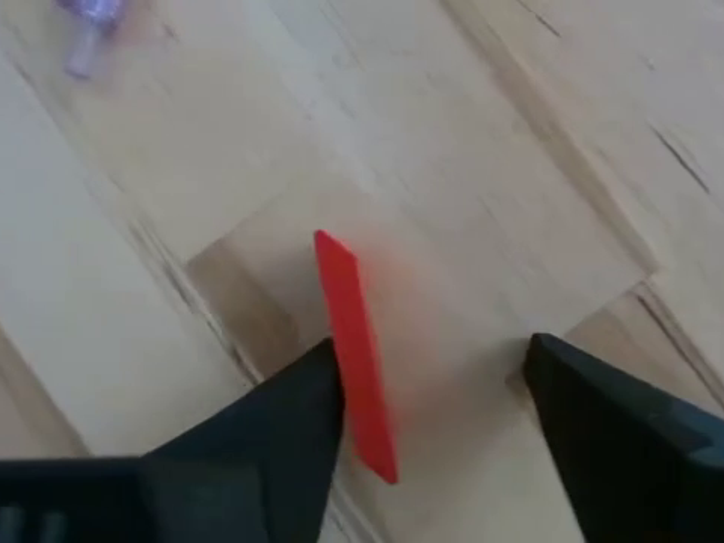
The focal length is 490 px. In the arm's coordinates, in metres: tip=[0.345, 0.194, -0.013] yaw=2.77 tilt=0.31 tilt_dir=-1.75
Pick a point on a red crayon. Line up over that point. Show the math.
Red crayon: at (353, 355)
Going straight down, the gripper lands at: (447, 355)
Gap right in the picture ~ -0.018 m
Gap up in the picture ~ 0.004 m
Picture right, in the arm's axes = (cos(yaw), sin(yaw)) = (cos(2.77), sin(2.77)) = (-0.932, 0.363)
Picture up, in the arm's axes = (-sin(yaw), cos(yaw)) = (-0.363, -0.932)
Move = gap right * picture right + gap up * picture up = -0.018 * (-0.932, 0.363) + 0.004 * (-0.363, -0.932) = (0.015, -0.010) m
New position = tip + move = (0.345, 0.194) + (0.015, -0.010) = (0.360, 0.184) m
Distance to move = sqrt(0.015**2 + (-0.010)**2) = 0.018 m
Lined up to begin with (within 0.02 m)? 0.018 < 0.02, so yes
